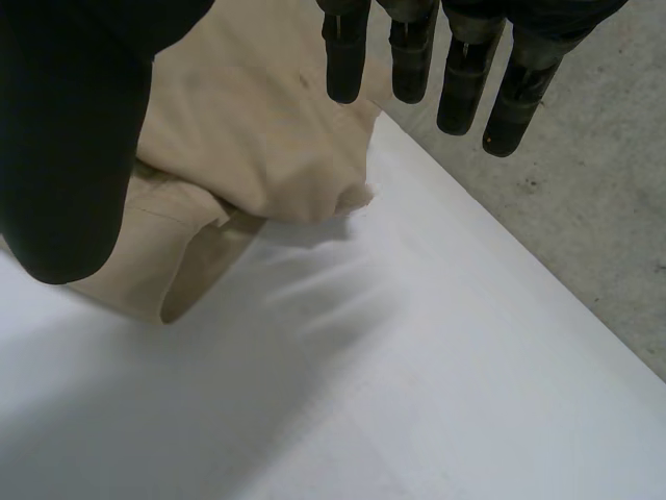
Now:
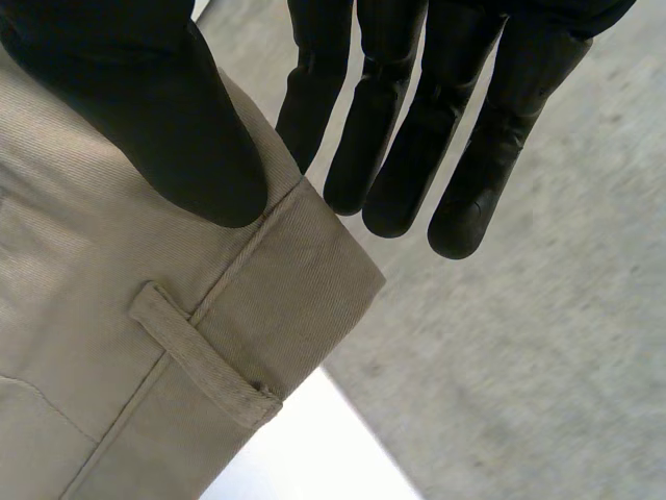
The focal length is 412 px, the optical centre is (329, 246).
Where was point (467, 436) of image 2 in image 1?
[649, 241]
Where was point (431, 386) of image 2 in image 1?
[603, 194]
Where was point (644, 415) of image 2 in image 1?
out of view
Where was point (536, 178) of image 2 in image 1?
out of view
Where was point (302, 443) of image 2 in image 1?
[476, 248]
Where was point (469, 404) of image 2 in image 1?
[654, 206]
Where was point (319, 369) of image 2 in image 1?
[468, 193]
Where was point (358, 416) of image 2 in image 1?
[513, 236]
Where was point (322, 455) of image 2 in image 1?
[496, 260]
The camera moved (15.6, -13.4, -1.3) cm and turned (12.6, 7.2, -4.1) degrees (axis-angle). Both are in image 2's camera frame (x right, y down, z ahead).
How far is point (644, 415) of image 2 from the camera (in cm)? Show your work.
In image 1: out of view, so can't triangulate
Estimated depth ~ 51.5 cm
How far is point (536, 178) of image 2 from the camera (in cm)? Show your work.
In image 1: out of view, so can't triangulate
Estimated depth ~ 58.5 cm
